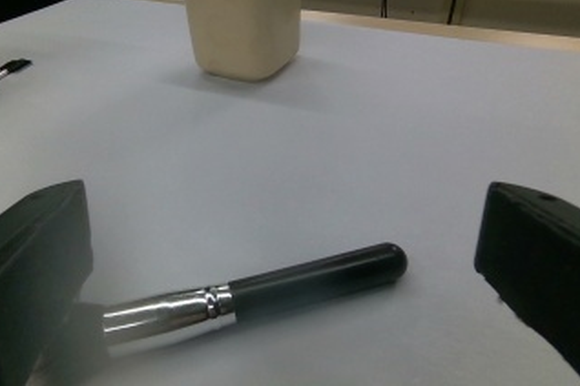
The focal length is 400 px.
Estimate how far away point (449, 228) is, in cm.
20.1
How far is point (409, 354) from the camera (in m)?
0.153
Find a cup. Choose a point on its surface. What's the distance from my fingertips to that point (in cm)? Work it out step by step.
Where the fingertips would meet: at (277, 190), depth: about 11.2 cm
Cup: at (243, 11), depth: about 30.5 cm
Ahead = object depth - fingertip depth = 30.5 - 11.2 = 19.3 cm
Right of the fingertips: about -1.1 cm
Down from the fingertips: about -12.6 cm
Straight-line distance = sqrt(ahead^2 + right^2 + down^2) = sqrt(19.3^2 + (-1.1)^2 + (-12.6)^2) = 23.1 cm
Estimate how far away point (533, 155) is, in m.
0.241
